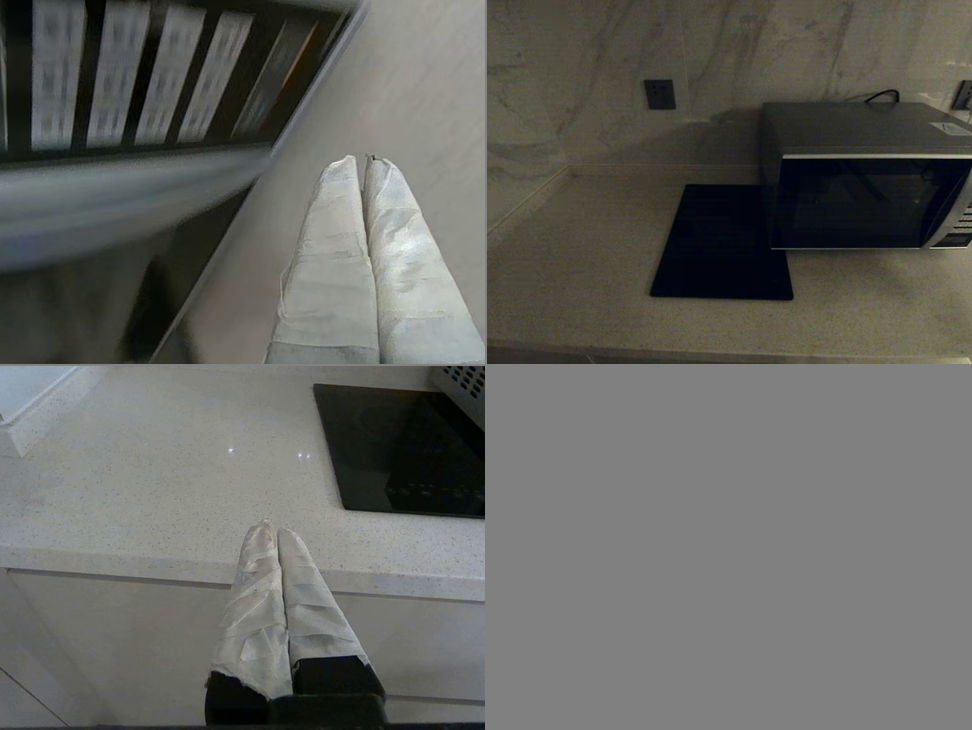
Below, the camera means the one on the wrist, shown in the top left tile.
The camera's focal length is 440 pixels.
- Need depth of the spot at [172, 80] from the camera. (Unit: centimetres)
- 19.4 centimetres.
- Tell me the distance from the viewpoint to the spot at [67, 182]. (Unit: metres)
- 0.204 metres.
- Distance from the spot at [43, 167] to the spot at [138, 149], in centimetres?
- 4.0 centimetres.
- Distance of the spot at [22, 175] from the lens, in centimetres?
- 19.3 centimetres.
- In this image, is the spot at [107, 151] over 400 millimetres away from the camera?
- No.
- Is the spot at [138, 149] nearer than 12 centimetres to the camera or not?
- No.
